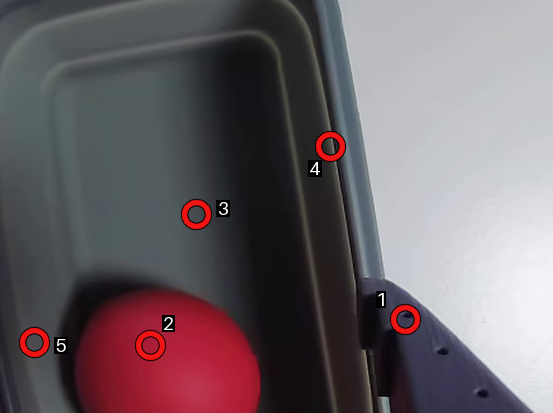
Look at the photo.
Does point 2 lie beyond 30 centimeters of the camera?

no

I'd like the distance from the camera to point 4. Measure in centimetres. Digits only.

19.4

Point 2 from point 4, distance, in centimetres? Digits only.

7.7

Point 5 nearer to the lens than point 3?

yes

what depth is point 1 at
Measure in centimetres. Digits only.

12.1

